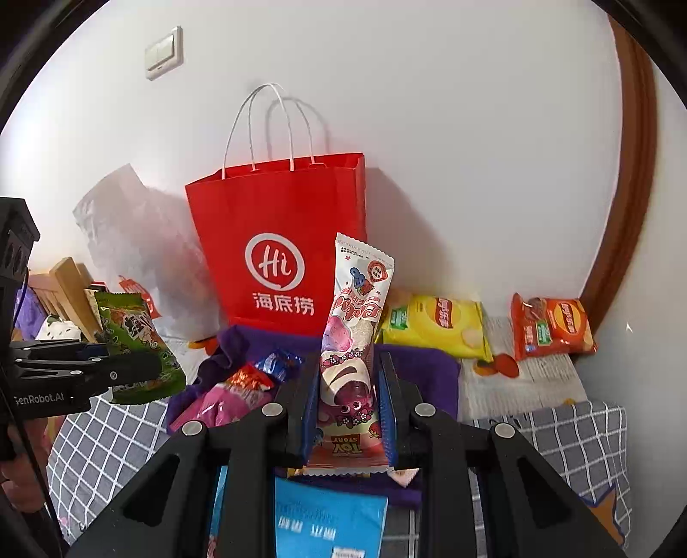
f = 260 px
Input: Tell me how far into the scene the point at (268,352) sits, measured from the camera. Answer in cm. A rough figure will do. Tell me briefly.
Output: 39 centimeters.
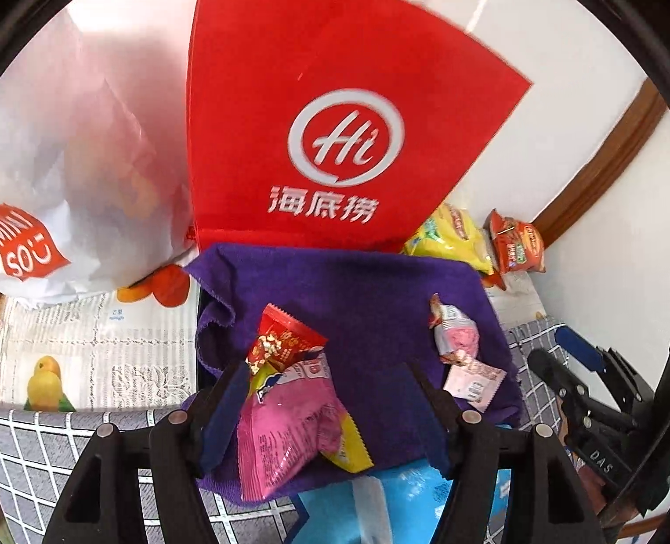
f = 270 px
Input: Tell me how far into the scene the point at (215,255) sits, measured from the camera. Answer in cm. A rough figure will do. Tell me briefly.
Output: 23 centimeters.
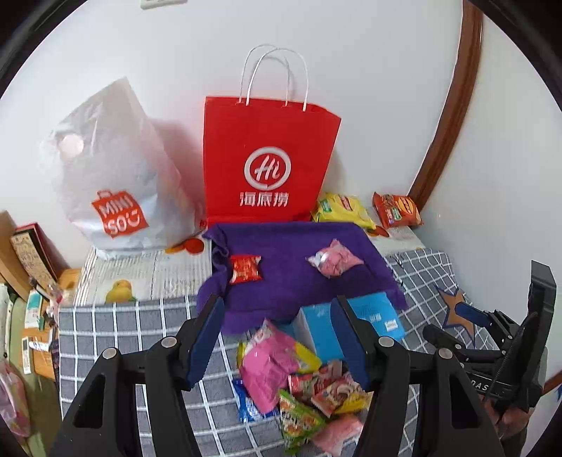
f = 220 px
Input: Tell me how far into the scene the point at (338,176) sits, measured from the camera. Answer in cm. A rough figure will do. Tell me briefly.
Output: 55 centimeters.
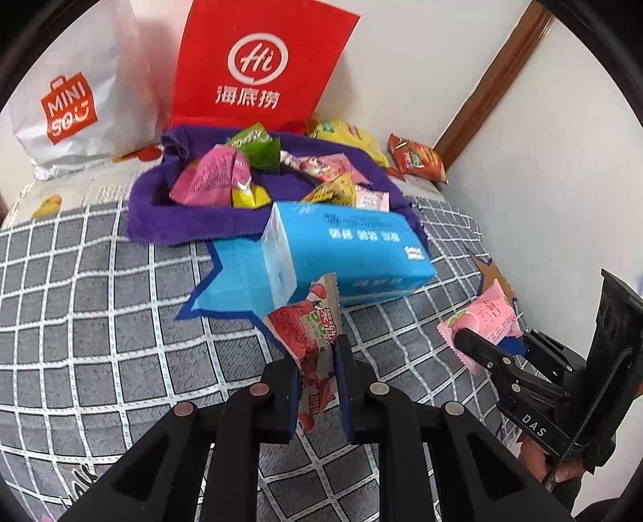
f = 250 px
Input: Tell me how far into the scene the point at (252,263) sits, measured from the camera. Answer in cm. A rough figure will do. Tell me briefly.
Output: 23 centimeters.
